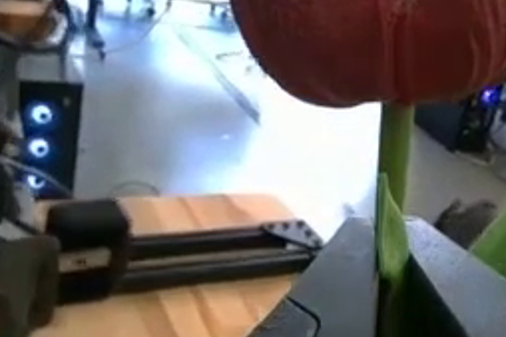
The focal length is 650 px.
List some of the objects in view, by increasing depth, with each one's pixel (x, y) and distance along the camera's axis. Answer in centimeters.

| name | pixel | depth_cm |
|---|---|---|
| black computer tower | [50, 98] | 204.8 |
| black computer tower | [465, 124] | 371.8 |

